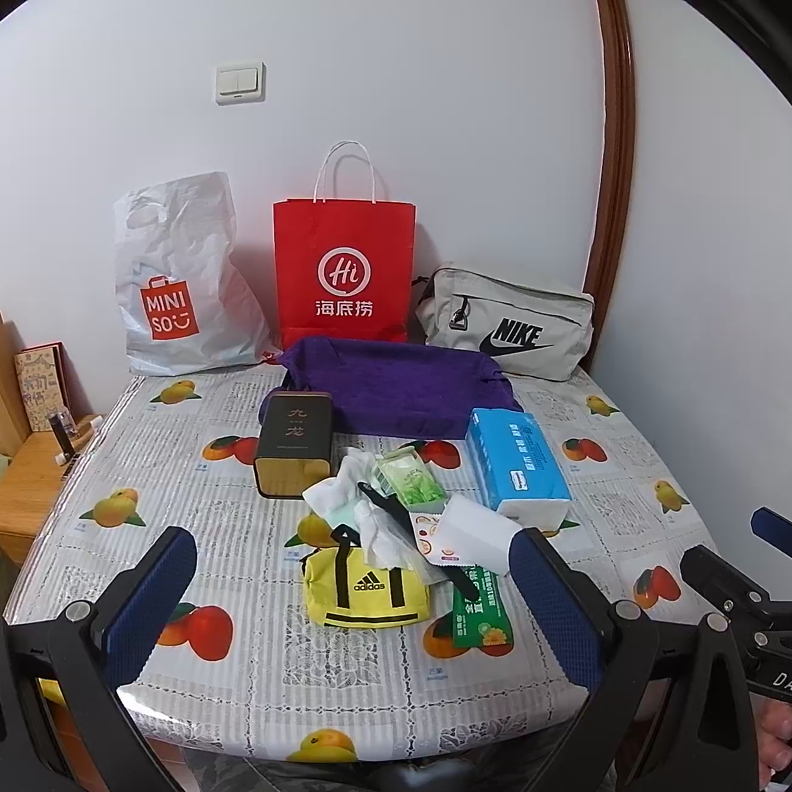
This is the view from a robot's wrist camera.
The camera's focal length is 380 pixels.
Q1. For someone behind the camera facing the same way, is the wooden bedside stand at 38,470 on their right-hand side? Return JSON.
A1. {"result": "no"}

Q2. The white Miniso bag at 178,287 would vanish from the frame earliest under a pan in which direction, left or right? Return JSON.
A2. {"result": "right"}

Q3. Would a small pan to the right move the white Miniso bag at 178,287 closer to the edge of the picture? Return JSON.
A3. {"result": "yes"}

